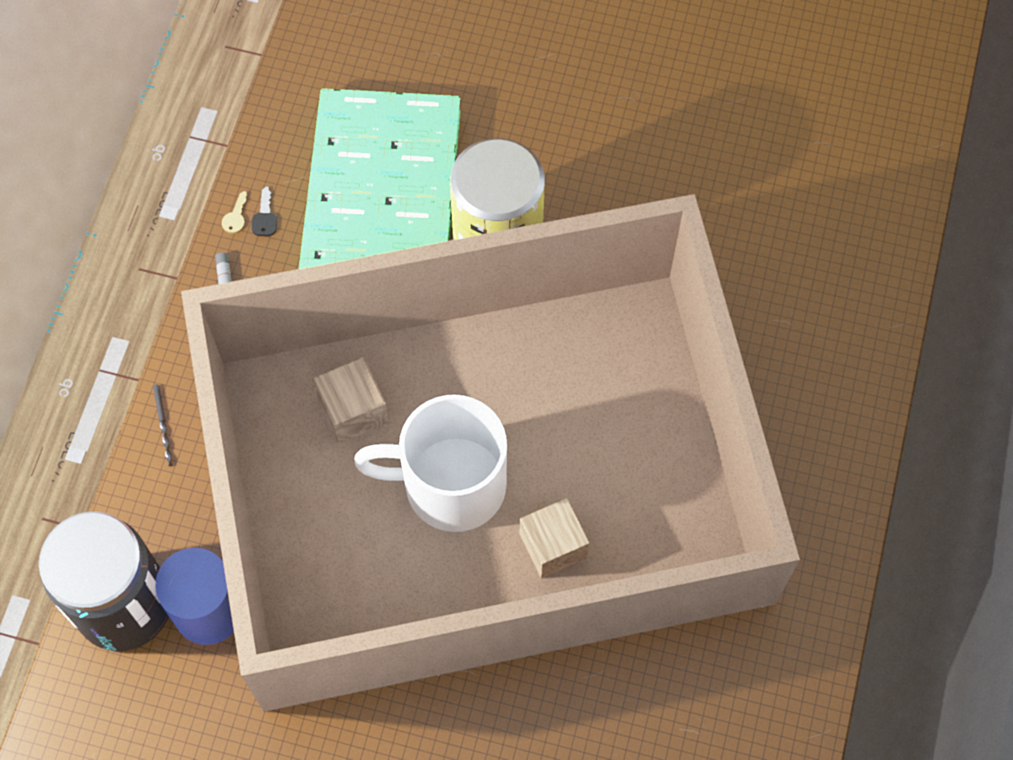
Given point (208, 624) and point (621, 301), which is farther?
point (621, 301)

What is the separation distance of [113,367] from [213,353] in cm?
80.3

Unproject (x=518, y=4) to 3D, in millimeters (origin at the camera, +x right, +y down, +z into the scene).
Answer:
(11, -335, 1556)

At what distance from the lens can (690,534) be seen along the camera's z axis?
4.472 ft

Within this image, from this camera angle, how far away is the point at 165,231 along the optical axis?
217.6cm

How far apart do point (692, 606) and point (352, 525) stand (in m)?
0.274

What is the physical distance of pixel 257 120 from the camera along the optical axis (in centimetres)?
151.0

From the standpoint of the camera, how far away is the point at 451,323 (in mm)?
1432

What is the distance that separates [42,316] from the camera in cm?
210.0

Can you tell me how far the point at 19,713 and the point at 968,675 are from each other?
70.8cm

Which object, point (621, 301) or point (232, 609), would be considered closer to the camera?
point (232, 609)

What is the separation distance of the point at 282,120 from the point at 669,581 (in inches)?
21.94

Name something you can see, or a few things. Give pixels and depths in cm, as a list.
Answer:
- block (350, 400): 135.9 cm
- book (379, 174): 146.6 cm

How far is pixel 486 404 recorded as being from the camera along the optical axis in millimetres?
1405

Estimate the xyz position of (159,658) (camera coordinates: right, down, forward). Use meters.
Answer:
(-0.265, 0.212, 1.328)

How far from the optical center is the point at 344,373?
1.368m

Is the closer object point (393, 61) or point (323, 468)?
point (323, 468)

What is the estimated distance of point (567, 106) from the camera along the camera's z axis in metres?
1.515
